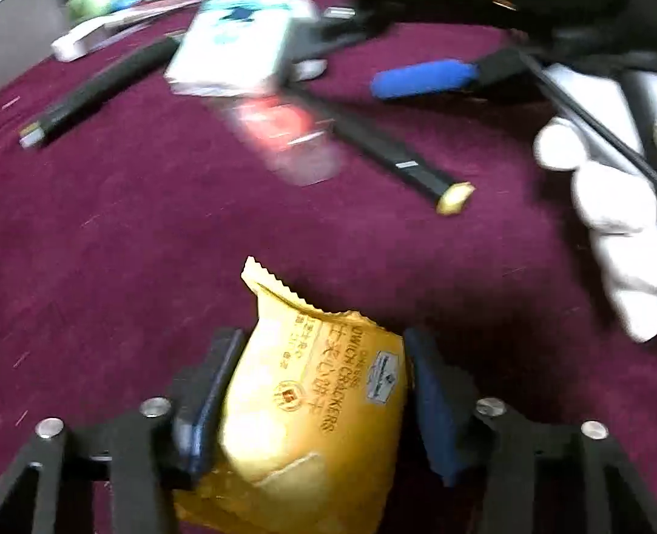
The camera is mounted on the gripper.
Prompt: How far is the red packet @ <282, 135> from the tissue pack @ <233, 50>? Measure in mm. No need to be exact. Just the number.
Response: 54

Prompt: How far is the gold cracker packet @ <312, 432> from the surface at <373, 341>? Measure in mm. No need to be exact. Just the number.
Response: 31

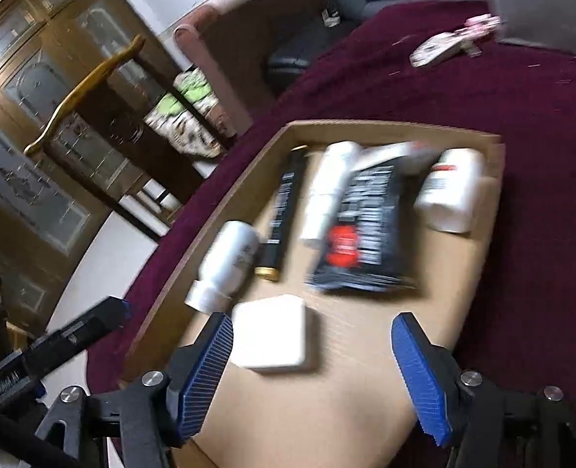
Prompt: How far is the shallow cardboard tray @ <326, 436> from the white tube @ <328, 190>? Measure in mm. No need to be exact. Just the number.
Response: 170

Prompt: How far is the white charger @ <274, 332> from the black snack packet @ <365, 224>? Measure in mm. No need to be exact. Just the number.
Response: 86

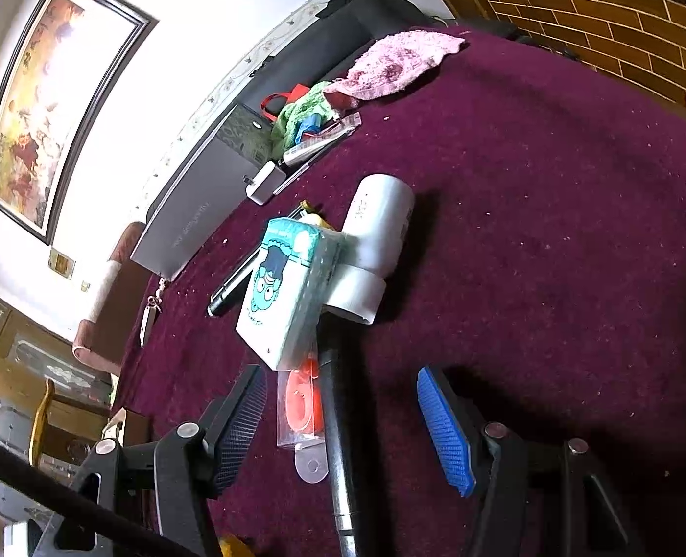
Prompt: How far is the grey laptop @ <199, 209> from the white charger @ <265, 184>? Measure in mm. No need to be exact. Just the number.
Response: 136

Prompt: How far is the white tube @ <380, 223> from the pink cloth @ <395, 62>? Measure in mm. No need to be exact. Just the number.
Response: 228

